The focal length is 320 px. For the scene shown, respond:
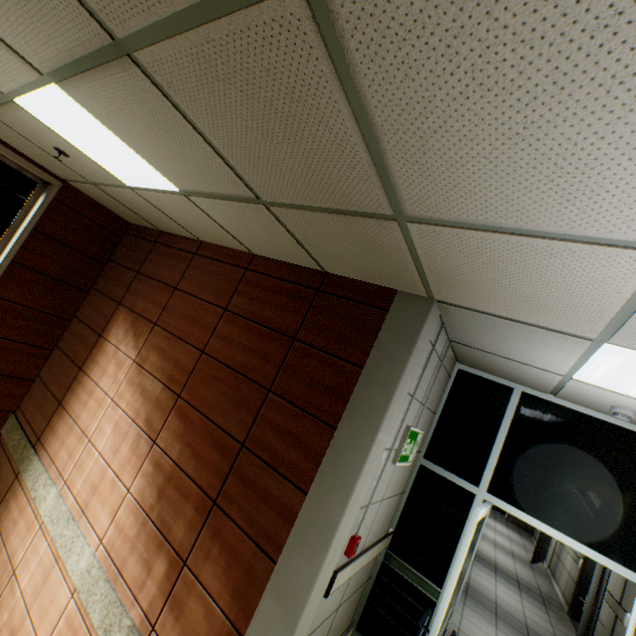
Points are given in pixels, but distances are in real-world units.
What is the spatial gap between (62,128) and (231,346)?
2255 millimetres

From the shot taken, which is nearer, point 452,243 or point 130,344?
point 452,243

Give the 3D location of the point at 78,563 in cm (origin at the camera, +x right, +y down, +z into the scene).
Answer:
(-229, 235, 303)

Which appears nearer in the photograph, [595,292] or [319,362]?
[595,292]

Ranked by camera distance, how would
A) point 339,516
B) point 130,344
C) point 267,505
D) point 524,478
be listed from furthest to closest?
point 130,344 > point 524,478 > point 267,505 > point 339,516

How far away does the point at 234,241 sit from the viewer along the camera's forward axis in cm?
342

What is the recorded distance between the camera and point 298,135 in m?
1.36

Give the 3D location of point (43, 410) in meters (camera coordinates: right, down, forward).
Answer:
(-3.76, 1.27, 4.35)

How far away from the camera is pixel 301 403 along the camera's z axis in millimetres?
2604

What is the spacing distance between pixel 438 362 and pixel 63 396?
4.79 meters

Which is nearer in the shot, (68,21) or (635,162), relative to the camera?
(635,162)

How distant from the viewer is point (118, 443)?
3428mm

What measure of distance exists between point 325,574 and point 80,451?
10.4 ft

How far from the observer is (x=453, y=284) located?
202 cm

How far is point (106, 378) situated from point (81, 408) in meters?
0.50

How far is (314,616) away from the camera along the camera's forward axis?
2.24 metres

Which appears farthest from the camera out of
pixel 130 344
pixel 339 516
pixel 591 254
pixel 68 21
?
pixel 130 344

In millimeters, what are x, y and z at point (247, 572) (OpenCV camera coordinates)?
(-508, 1847, 2305)

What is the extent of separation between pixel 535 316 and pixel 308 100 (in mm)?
1741

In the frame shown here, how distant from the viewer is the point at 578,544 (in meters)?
2.96

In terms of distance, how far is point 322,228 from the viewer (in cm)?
211

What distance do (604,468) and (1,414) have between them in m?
7.48

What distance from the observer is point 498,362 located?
125 inches
